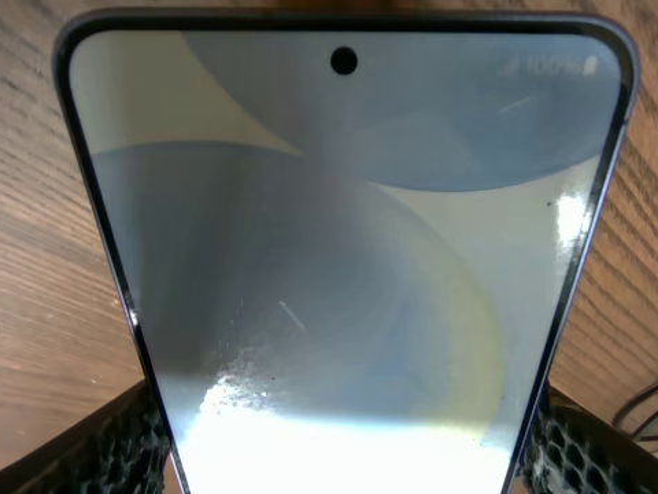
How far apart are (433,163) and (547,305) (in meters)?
0.031

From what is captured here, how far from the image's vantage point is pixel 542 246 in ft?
0.214

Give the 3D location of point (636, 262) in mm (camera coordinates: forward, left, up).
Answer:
(178, -129, -7)

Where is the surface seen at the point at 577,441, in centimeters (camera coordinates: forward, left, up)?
(7.0, -4.1, -3.2)

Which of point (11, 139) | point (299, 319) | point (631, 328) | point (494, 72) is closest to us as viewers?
point (494, 72)

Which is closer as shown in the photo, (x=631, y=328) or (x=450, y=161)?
(x=450, y=161)

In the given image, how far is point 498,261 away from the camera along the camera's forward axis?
67mm

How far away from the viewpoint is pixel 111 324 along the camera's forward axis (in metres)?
0.187

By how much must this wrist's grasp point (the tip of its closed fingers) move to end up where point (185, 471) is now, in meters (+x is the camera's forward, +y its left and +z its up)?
(0.001, 0.035, -0.014)

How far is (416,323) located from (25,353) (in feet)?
0.641

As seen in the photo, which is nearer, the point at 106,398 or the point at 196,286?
the point at 196,286

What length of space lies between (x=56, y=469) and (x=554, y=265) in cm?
7.7

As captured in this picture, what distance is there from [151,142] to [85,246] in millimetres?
106

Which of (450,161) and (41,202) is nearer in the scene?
(450,161)

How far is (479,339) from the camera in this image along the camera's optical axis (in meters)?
0.074

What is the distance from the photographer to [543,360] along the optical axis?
76mm

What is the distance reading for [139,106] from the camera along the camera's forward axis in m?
0.060

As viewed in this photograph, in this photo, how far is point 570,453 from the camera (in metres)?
0.073

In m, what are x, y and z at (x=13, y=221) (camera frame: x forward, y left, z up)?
(0.141, 0.097, 0.008)

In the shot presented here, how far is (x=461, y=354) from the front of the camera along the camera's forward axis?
7.6cm

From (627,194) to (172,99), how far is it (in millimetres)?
152

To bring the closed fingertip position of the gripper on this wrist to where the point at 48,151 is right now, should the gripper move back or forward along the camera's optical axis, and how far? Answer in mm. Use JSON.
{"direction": "forward", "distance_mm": 28}

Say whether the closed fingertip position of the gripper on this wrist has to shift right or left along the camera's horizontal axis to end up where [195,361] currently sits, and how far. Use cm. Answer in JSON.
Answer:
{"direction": "left", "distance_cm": 2.8}

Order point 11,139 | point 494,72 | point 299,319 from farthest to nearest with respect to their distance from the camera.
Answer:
point 11,139 > point 299,319 > point 494,72

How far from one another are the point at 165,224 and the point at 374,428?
5.4 cm

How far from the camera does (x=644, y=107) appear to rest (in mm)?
122

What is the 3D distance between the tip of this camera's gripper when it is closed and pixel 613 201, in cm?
12.0
